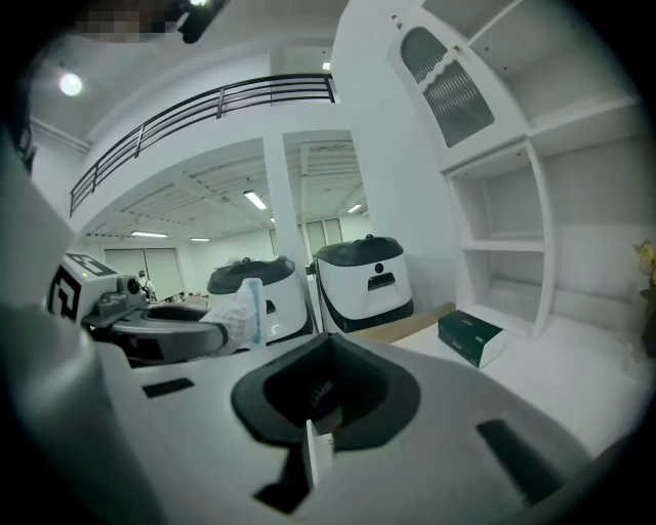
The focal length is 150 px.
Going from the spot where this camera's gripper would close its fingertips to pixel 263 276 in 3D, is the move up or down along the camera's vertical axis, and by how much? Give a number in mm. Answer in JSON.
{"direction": "down", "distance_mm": 47}

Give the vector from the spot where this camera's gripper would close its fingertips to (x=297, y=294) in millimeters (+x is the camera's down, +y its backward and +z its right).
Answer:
(163, -733, -168)

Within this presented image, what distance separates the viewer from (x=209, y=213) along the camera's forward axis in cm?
348.1

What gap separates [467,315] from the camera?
1.058ft

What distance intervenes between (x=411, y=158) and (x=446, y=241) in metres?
0.561

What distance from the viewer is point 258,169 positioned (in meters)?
2.376

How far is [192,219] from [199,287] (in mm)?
3023

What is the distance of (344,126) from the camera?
57.90 inches

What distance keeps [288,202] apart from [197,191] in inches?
84.13

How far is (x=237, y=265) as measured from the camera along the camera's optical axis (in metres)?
0.697

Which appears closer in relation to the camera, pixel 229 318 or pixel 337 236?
pixel 229 318

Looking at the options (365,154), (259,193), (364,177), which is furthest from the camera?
(259,193)

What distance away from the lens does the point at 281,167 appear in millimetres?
1412

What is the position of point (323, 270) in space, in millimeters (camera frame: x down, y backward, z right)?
(85, -931, -34)

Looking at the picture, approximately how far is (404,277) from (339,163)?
269.3 cm

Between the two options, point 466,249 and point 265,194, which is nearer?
point 466,249

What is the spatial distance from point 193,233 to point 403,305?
646.1cm

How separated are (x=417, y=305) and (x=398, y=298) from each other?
0.382m

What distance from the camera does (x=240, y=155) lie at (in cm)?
151.8

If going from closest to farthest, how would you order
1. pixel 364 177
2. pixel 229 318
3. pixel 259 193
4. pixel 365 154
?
pixel 229 318
pixel 365 154
pixel 364 177
pixel 259 193

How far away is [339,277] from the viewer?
32.29 inches

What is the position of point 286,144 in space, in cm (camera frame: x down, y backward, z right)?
(-133.5, -156.1, -50.5)

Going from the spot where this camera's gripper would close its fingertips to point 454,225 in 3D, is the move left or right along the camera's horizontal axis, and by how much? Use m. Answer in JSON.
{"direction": "right", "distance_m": 0.431}

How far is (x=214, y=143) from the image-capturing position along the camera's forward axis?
1217 millimetres

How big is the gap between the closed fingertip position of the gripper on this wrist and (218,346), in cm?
10.2

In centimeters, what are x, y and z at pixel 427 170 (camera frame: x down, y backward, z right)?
(-48.7, -72.2, 56.3)

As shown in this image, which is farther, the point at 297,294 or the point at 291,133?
the point at 291,133
